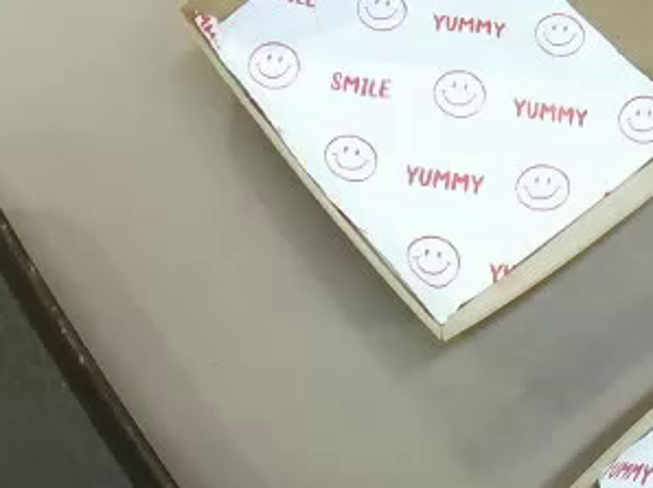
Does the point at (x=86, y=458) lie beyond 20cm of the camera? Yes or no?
yes

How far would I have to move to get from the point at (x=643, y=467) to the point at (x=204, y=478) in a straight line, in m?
0.141

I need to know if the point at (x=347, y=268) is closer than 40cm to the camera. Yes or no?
yes

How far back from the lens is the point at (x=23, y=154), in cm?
28.6

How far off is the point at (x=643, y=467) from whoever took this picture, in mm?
231

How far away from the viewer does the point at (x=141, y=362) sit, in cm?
25.7

